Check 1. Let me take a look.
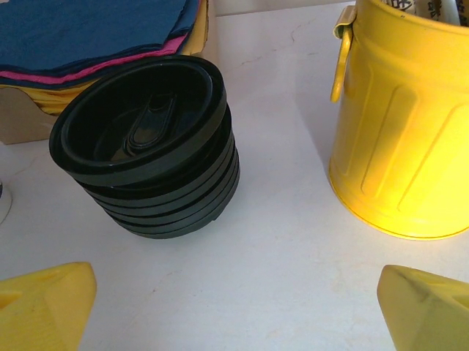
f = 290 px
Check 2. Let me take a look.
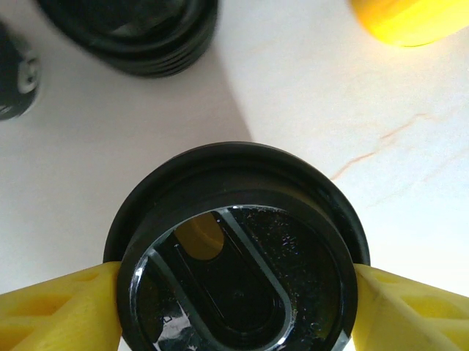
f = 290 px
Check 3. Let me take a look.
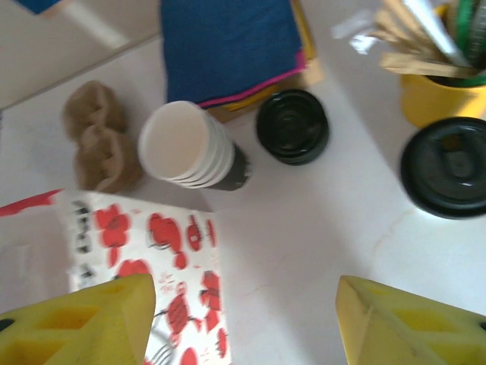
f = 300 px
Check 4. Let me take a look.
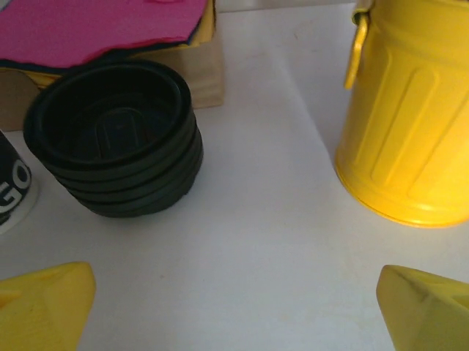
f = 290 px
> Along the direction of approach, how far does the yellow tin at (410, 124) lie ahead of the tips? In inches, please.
approximately 2.0 inches
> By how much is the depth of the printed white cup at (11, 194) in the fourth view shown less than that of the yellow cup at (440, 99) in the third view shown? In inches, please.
4.0 inches
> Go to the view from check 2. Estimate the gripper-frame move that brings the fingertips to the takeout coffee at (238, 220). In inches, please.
right: 0.0 inches / up: 0.9 inches / back: 0.0 inches
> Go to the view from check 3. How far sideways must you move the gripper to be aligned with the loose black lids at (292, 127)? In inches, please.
right: 2.4 inches
